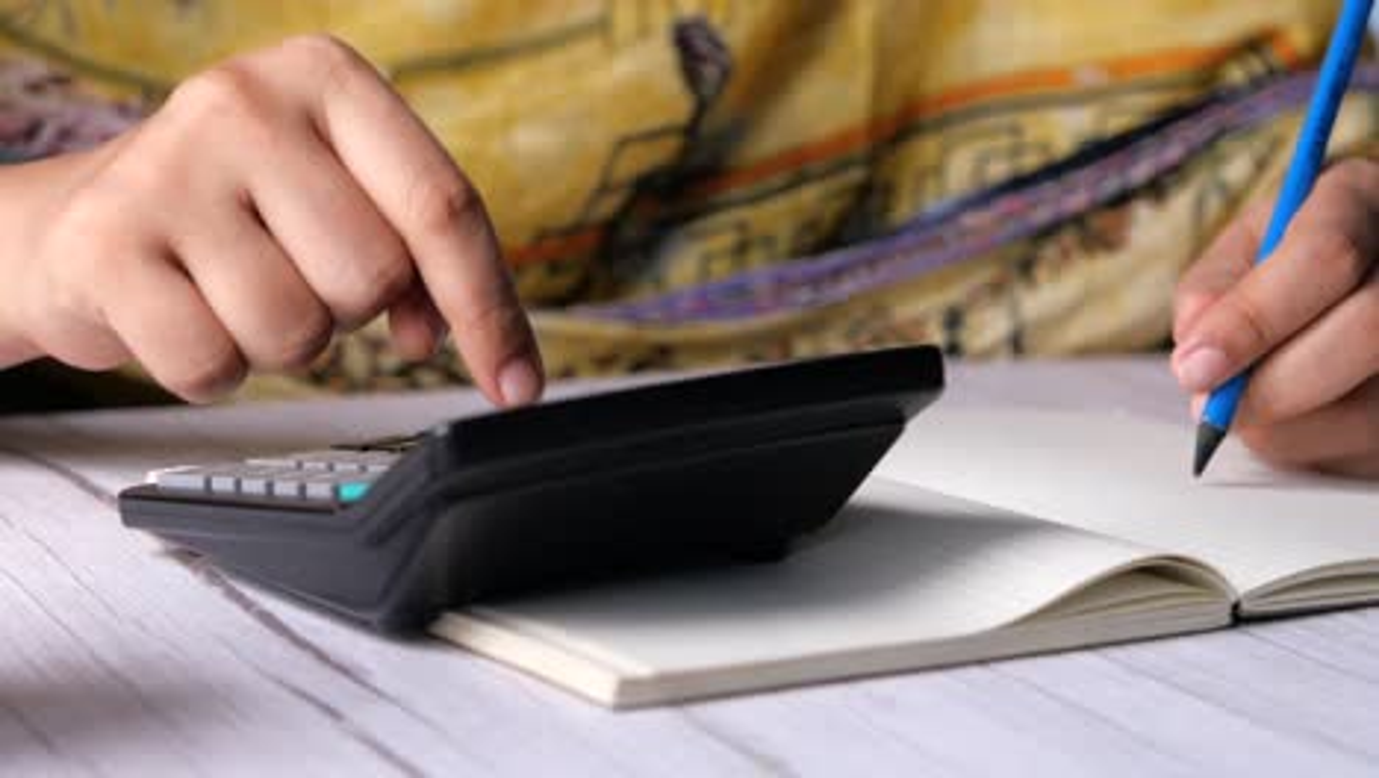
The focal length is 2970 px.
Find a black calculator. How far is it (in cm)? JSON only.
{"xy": [546, 487], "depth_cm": 63.7}
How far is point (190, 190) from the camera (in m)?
0.764
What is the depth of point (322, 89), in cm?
76.8
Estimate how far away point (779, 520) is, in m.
0.704
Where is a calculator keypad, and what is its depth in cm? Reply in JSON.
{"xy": [284, 475], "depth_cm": 68.9}
